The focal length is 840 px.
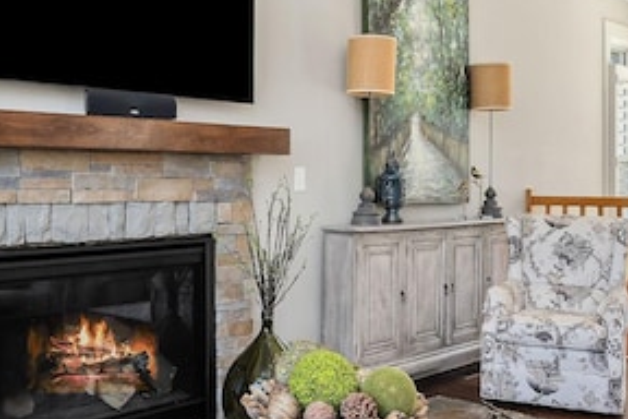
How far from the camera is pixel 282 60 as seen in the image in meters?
4.21

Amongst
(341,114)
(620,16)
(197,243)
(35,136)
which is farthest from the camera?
(620,16)

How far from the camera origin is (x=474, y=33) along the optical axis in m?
5.47

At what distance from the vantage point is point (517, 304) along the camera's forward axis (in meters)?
4.49

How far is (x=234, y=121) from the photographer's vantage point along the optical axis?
3.97 metres

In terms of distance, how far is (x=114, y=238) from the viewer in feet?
11.2

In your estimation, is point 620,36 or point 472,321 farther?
point 620,36

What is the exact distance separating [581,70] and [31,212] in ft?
15.6

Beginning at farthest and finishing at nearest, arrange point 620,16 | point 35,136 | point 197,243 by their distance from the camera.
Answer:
point 620,16 > point 197,243 > point 35,136

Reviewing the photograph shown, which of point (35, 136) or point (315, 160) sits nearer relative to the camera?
point (35, 136)

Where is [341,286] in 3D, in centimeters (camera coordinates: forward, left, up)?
(434, -14, -39)

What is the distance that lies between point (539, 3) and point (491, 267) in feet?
6.77

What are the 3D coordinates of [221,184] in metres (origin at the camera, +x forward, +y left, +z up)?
(3.82, 0.42, 0.12)

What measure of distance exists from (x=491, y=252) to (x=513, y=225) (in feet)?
1.77

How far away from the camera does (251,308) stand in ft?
13.1

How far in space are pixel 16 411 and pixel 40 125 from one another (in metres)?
1.09

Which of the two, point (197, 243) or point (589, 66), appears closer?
point (197, 243)

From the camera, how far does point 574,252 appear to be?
182 inches

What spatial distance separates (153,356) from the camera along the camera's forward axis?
3701 mm

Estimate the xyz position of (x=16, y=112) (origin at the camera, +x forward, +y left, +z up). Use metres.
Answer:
(2.97, 1.07, 0.35)

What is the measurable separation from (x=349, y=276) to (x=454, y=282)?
924mm

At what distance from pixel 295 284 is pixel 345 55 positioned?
1275 millimetres

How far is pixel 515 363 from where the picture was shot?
4.32 m
